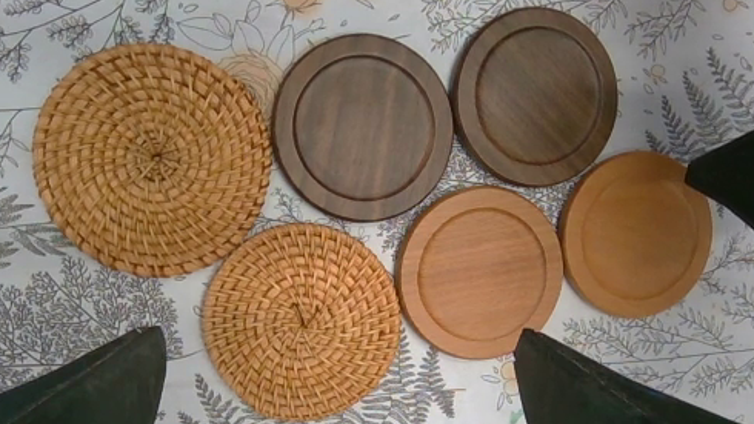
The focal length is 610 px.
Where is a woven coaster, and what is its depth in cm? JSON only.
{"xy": [151, 142], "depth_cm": 27.8}
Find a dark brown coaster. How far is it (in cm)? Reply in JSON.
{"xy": [363, 126], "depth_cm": 29.2}
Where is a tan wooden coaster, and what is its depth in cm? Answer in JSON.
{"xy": [637, 226], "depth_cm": 32.3}
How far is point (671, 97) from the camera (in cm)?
32.4
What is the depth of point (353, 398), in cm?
30.9
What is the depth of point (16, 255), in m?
0.278
